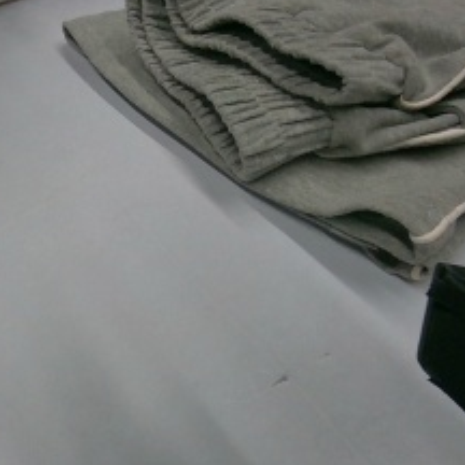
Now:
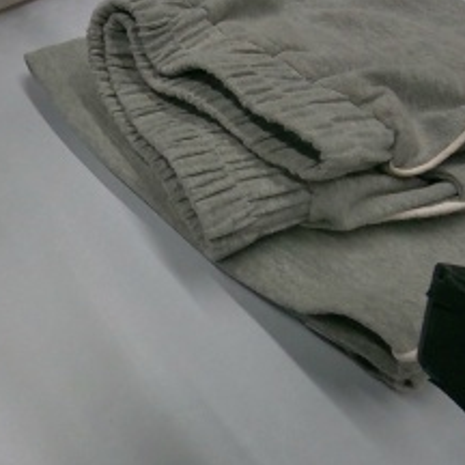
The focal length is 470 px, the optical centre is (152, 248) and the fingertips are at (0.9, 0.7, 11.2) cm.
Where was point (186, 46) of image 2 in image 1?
[214, 8]
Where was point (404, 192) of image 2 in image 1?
[412, 123]
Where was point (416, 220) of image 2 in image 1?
[424, 148]
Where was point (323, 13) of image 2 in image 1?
out of view
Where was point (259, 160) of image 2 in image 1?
[285, 94]
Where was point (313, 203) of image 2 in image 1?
[334, 128]
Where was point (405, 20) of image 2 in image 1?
out of view
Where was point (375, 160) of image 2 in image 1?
[389, 91]
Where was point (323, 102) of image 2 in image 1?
[341, 45]
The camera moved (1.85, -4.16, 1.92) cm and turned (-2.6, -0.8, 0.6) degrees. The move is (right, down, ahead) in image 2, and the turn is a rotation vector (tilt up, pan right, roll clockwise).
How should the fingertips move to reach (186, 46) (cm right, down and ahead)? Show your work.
In image 1: (214, 8)
Lens distortion: small
Without the rotation = (214, 8) rotated by (2.6, 0.8, -0.6) degrees = (220, -21)
Disparity in y = -21 - 46 = -67 px
Pixels from centre = -21 - 248 = -269 px
Depth = (focal length * move down - pixels from centre * move ahead) / disparity = (470 * (-4.16) - (-269) * 1.92) / (-67) = (-1955.2 - (-516.48)) / (-67) = -1438.72 / (-67) = 21.5 cm
Right of the camera = (x - centre x) * depth / focal length = (186 - 152) * 21.5 / 470 = 1.6 cm
Down from the camera = (y - centre y) * depth / focal length = (46 - 248) * 21.5 / 470 = -9.2 cm
Offset = (right, down, depth) - fingertips = (1.6, -9.2, 21.5) - (0.9, 0.7, 11.2) = (0.7, -9.9, 10.3) cm
Between the fingers? no
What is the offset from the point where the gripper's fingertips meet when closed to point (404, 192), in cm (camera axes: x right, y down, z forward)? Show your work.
In image 1: (412, 123)
Lens distortion: small
Without the rotation = (412, 123) rotated by (2.6, 0.8, -0.6) degrees = (423, 96)
Disparity in y = 96 - 192 = -96 px
Pixels from centre = 96 - 248 = -152 px
Depth = (focal length * move down - pixels from centre * move ahead) / disparity = (470 * (-4.16) - (-152) * 1.92) / (-96) = (-1955.2 - (-291.84)) / (-96) = -1663.36 / (-96) = 17.3 cm
Right of the camera = (x - centre x) * depth / focal length = (404 - 152) * 17.3 / 470 = 9.3 cm
Down from the camera = (y - centre y) * depth / focal length = (192 - 248) * 17.3 / 470 = -2.1 cm
Offset = (right, down, depth) - fingertips = (9.3, -2.1, 17.3) - (0.9, 0.7, 11.2) = (8.4, -2.8, 6.1) cm
Between the fingers? no
